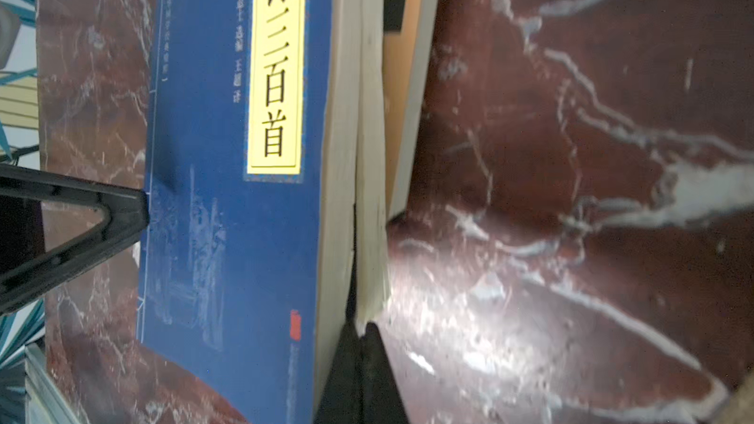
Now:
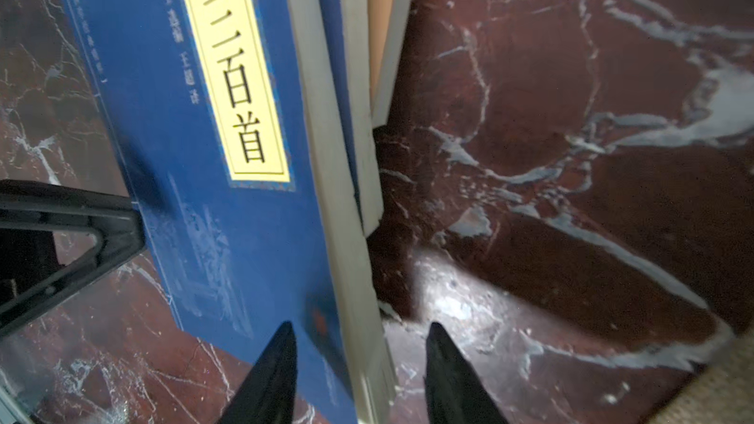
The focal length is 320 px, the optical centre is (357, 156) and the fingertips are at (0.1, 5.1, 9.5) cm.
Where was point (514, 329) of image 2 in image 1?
[533, 382]
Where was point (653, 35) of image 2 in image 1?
[619, 137]
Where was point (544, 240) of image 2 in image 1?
[550, 303]
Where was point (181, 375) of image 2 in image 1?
[240, 419]
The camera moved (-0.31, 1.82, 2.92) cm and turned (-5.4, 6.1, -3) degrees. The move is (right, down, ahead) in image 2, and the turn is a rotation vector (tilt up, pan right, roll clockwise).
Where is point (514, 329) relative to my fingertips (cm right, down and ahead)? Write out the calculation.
Match in image 1: (533, 382)
Lens distortion: small
Without the rotation = (533, 382) rotated by (5.4, -6.1, 3) degrees = (473, 337)
Shift in x = 473 - 514 = -41 px
Pixels from centre = 473 - 357 = 116 px
Depth = (focal length * move right - pixels from centre * move ahead) / shift = (320 * (-0.31) - 116 * 2.92) / (-41) = (-99.2 - 338.72) / (-41) = -437.92 / (-41) = 10.7 cm
Right of the camera ≈ 5.3 cm
Down from the camera ≈ 5.4 cm
Offset = (right, down, depth) - fingertips = (5.3, 5.4, 10.7) - (0.1, 5.1, 9.5) = (5.2, 0.3, 1.2) cm
Would closing now pinch that exact spot? no
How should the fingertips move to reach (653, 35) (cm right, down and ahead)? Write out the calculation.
Match in image 1: (619, 137)
Lens distortion: small
Without the rotation = (619, 137) rotated by (5.4, -6.1, 3) degrees = (570, 121)
Shift in y = 121 - 35 = 86 px
Pixels from centre = 121 - 156 = -35 px
Depth = (focal length * move down - pixels from centre * move ahead) / shift = (320 * 1.82 - (-35) * 2.92) / 86 = (582.4 - (-102.2)) / 86 = 684.6 / 86 = 8.0 cm
Right of the camera ≈ 7.4 cm
Down from the camera ≈ -2.8 cm
Offset = (right, down, depth) - fingertips = (7.4, -2.8, 8.0) - (0.1, 5.1, 9.5) = (7.3, -7.9, -1.5) cm
Would closing now pinch that exact spot? no
